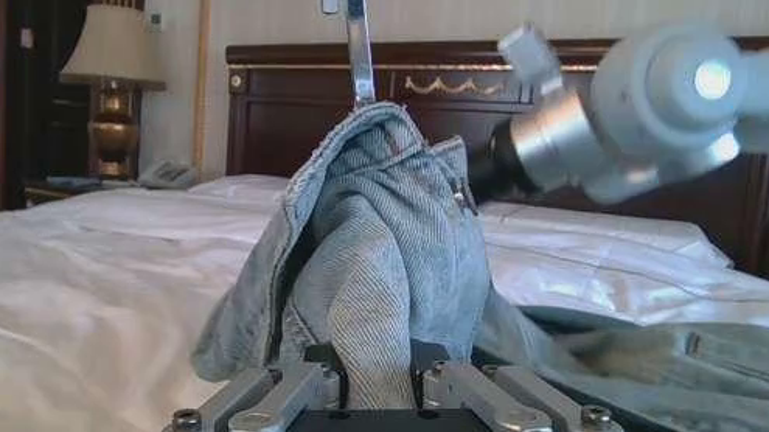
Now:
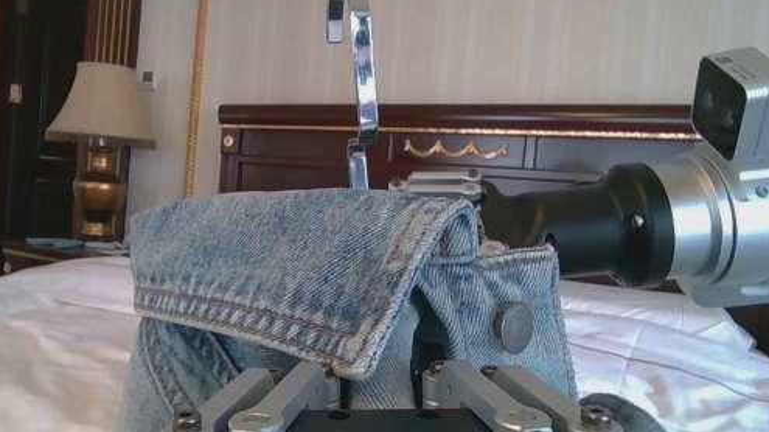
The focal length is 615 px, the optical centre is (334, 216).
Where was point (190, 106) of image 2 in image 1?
[198, 47]
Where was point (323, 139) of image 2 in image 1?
[328, 77]
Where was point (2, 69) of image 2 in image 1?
[12, 13]
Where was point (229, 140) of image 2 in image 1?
[236, 80]
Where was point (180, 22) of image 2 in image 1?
out of view
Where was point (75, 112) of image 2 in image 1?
[87, 55]
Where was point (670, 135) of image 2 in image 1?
hidden
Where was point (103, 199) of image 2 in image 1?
[117, 139]
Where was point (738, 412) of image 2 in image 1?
[686, 307]
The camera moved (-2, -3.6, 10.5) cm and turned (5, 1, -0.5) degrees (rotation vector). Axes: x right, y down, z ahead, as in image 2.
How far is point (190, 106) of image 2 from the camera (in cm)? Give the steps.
In image 1: (198, 47)
Lens distortion: small
With the camera's turn undone = (198, 47) rotated by (-5, -1, 0.5) degrees = (191, 102)
Shift in y = 102 − 106 = -4 px, too small to triangulate
Estimated depth ≈ 253.4 cm
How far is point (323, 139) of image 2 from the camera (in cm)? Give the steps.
In image 1: (328, 77)
Lens distortion: small
With the camera's turn undone = (328, 77) rotated by (-5, -1, 0.5) degrees = (318, 132)
Shift in y = 132 − 139 = -7 px, too small to triangulate
Estimated depth ≈ 219.9 cm
